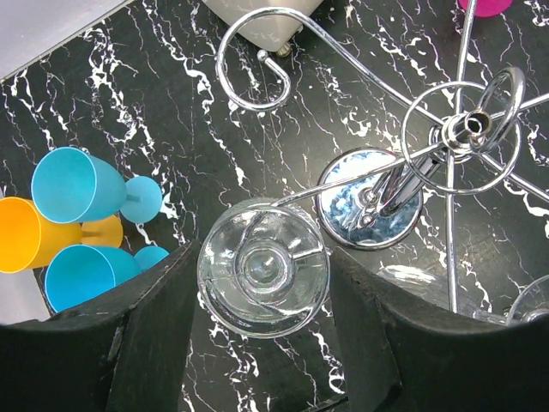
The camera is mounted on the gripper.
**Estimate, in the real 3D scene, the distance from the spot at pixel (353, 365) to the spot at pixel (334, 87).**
46.4 cm

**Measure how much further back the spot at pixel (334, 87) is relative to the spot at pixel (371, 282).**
The spot at pixel (334, 87) is 39.9 cm farther back.

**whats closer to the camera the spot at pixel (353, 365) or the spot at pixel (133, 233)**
Going with the spot at pixel (353, 365).

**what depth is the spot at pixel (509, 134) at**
About 45.5 cm.

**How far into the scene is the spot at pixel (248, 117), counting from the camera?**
51.5 cm or so.

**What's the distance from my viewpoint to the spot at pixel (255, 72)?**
51.8 cm from the camera.

